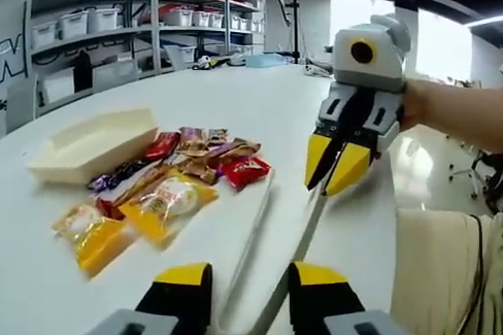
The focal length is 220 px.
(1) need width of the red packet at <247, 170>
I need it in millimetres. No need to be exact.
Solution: 23 mm.
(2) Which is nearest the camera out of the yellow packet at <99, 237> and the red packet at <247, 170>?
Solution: The yellow packet.
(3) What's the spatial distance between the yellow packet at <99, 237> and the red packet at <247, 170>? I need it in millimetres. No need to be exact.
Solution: 137 mm.
